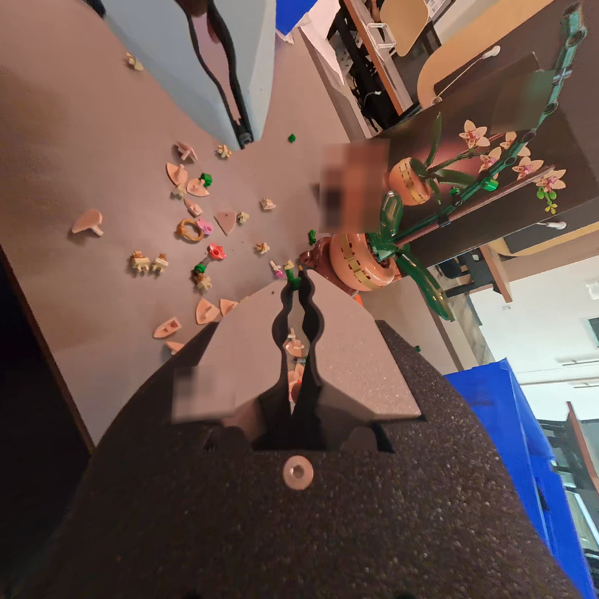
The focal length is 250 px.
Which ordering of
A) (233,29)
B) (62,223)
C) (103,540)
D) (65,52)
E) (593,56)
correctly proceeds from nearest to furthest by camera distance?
1. (103,540)
2. (233,29)
3. (62,223)
4. (65,52)
5. (593,56)

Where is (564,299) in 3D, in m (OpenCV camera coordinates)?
(3.707, -0.007, 3.511)

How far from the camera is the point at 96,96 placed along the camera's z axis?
0.588 ft

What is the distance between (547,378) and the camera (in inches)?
151.31

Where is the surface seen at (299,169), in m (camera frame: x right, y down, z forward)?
(0.000, -0.182, 0.351)

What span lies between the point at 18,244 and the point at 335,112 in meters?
0.60

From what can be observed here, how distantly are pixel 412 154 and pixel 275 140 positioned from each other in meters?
0.18

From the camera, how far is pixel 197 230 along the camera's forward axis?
0.662 feet

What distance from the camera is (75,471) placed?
116 mm

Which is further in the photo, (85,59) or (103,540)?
(85,59)

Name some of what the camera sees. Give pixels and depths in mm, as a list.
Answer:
- pot (359, 262): 238 mm

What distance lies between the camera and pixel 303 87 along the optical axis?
458mm

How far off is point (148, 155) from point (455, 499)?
0.829 feet

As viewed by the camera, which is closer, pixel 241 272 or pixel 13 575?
pixel 13 575

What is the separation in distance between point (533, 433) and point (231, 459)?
0.60 meters

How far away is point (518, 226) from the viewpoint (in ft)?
1.00

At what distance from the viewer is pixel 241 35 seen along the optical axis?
9.3 cm

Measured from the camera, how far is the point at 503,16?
34.5 cm
